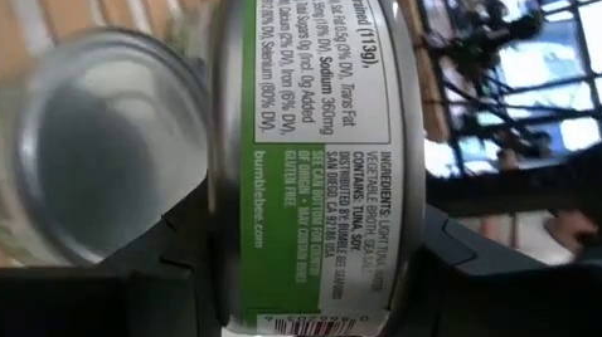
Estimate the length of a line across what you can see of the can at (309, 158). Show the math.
True size ≈ 3.4 cm
Opposite edges: (210, 158), (422, 158)
Size in pixels = 422 - 210 = 212 px
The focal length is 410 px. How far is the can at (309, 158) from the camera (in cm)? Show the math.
Distance from the camera = focal length · true size / size in pixels = 410 · 3.4 / 212 = 6.6 cm
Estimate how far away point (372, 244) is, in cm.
6.5
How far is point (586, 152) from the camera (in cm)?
39.7
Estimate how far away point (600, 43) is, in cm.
282.2
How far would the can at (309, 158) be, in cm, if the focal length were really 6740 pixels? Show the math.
Distance from the camera = focal length · true size / size in pixels = 6740 · 3.4 / 212 = 108.1 cm
